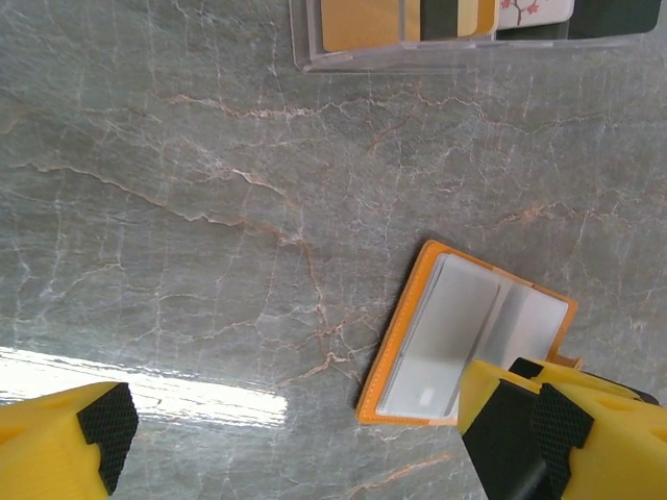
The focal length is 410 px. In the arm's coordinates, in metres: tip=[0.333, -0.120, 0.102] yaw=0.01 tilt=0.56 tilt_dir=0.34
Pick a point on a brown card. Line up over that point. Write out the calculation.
Brown card: at (360, 21)
Where the gripper would land: (221, 284)
Gap right in the image: about 0.054 m
Gap up in the image: about 0.099 m
Image right, in the arm's axes = (cos(yaw), sin(yaw)) = (cos(0.01), sin(0.01)) = (1.000, 0.010)
Image up, in the arm's axes = (-sin(yaw), cos(yaw)) = (-0.010, 1.000)
Move = gap right * image right + gap up * image up = 0.054 * (1.000, 0.010) + 0.099 * (-0.010, 1.000) = (0.053, 0.100) m
New position = tip + move = (0.333, -0.120) + (0.053, 0.100) = (0.386, -0.020) m
Distance to move = sqrt(0.053^2 + 0.100^2) = 0.113 m
Lined up already (within 0.02 m)? 0.113 >= 0.02, so no
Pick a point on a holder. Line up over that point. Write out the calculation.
Holder: at (459, 333)
Where the gripper would land: (221, 284)
Gap right in the image: about 0.128 m
Gap up in the image: about -0.052 m
Image right, in the arm's axes = (cos(yaw), sin(yaw)) = (cos(0.01), sin(0.01)) = (1.000, 0.010)
Image up, in the arm's axes = (-sin(yaw), cos(yaw)) = (-0.010, 1.000)
Move = gap right * image right + gap up * image up = 0.128 * (1.000, 0.010) + (-0.052) * (-0.010, 1.000) = (0.129, -0.051) m
New position = tip + move = (0.333, -0.120) + (0.129, -0.051) = (0.462, -0.171) m
Distance to move = sqrt(0.129^2 + (-0.051)^2) = 0.139 m
Lined up already (within 0.02 m)? 0.139 >= 0.02, so no
